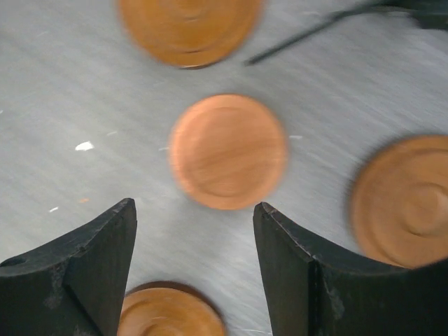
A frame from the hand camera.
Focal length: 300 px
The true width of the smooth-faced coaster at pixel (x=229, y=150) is 90 mm.
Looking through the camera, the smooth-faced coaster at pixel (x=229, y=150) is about 232 mm away.
